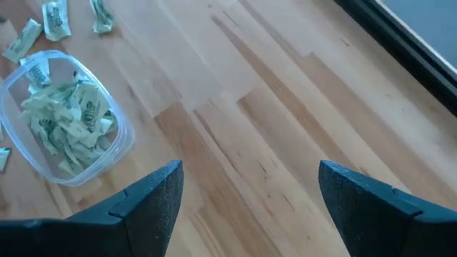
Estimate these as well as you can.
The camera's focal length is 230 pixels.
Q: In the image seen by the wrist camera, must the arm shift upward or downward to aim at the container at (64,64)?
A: Seen from the hand camera, aiming at the container calls for a shift up.
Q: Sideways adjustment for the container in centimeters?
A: With respect to the gripper tips, the lateral displacement of the container is 23 cm to the left.
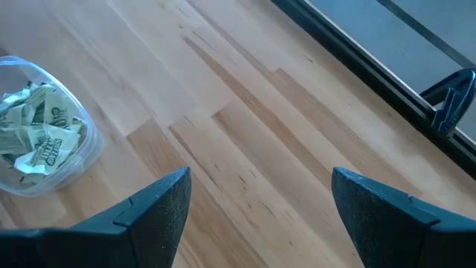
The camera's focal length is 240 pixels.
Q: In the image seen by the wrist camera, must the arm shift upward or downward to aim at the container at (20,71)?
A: Seen from the hand camera, aiming at the container calls for a shift up.
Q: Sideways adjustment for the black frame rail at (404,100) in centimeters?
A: With respect to the gripper tips, the lateral displacement of the black frame rail is 19 cm to the right.
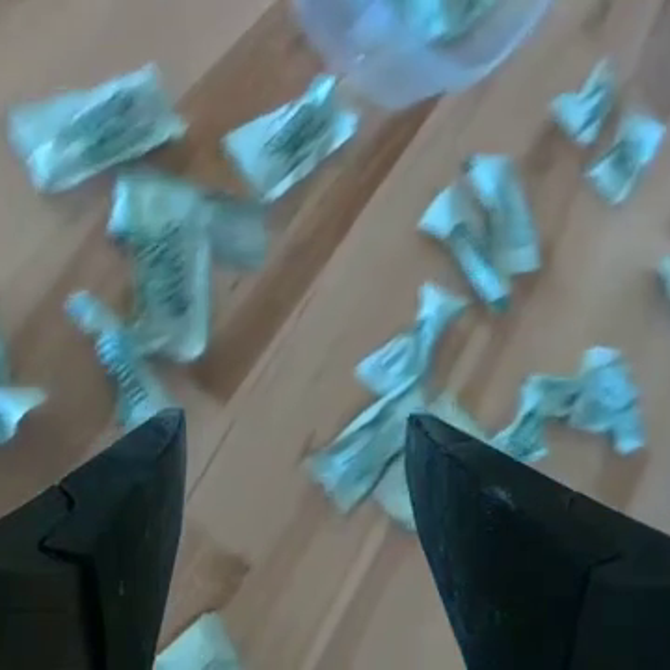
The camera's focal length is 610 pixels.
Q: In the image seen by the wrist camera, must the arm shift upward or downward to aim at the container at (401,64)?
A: Seen from the hand camera, aiming at the container at (401,64) calls for a shift up.
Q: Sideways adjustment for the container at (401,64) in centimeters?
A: With respect to the gripper tips, the lateral displacement of the container at (401,64) is 6 cm to the right.
